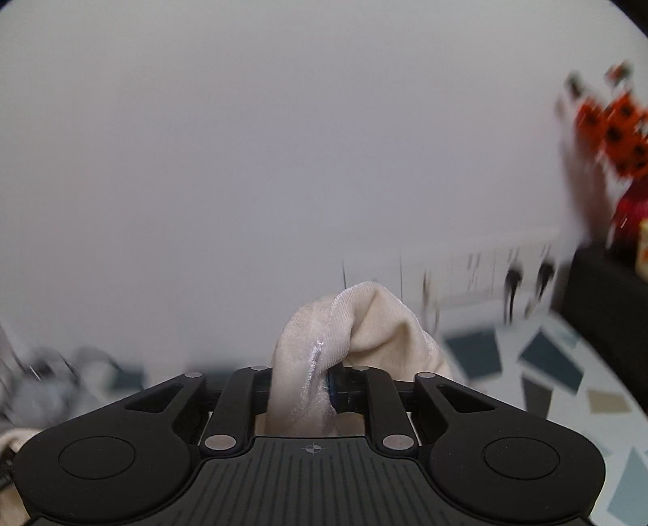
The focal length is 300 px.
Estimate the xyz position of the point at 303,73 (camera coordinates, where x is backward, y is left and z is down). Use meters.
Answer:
(-0.348, 0.010, -0.286)

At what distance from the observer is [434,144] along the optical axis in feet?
1.268

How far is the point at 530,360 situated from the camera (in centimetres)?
37.5

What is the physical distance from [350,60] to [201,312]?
0.459 metres

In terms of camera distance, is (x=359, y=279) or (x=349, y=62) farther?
(x=359, y=279)

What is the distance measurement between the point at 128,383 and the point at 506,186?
74.9 cm

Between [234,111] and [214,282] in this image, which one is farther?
[214,282]

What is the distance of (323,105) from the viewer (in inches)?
14.47

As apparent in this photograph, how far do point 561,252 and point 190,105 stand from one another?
0.692 m

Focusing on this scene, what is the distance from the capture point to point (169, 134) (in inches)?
14.87

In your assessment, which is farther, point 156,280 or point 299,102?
point 156,280

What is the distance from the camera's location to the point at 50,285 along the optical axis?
48.1cm

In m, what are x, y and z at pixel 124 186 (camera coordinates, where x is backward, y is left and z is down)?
(-0.407, 0.298, -0.154)

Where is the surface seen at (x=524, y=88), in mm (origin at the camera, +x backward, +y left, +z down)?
(-333, -354, -321)

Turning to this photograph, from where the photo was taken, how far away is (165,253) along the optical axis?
457 mm

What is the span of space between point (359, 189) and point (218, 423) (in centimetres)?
40.0

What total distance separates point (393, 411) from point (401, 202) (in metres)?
0.400

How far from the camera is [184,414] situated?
67mm

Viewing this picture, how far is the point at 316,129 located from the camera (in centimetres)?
38.2

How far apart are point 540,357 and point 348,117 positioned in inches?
18.35

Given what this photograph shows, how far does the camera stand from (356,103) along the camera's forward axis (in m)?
0.366
